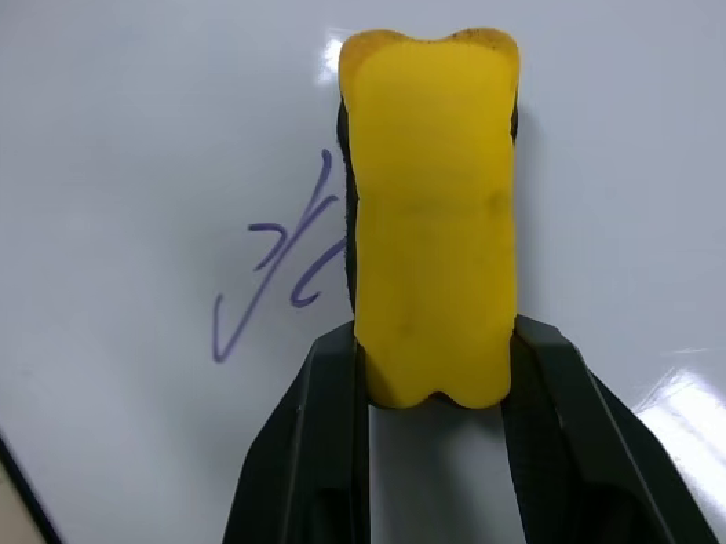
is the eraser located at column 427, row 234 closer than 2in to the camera No.
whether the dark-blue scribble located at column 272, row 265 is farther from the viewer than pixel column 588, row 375 Yes.
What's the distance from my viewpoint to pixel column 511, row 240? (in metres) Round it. 0.09m.
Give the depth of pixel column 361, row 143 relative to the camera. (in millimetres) 95mm.
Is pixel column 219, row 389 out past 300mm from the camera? No.
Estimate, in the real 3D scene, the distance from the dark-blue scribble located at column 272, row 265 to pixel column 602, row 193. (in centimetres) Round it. 8cm.
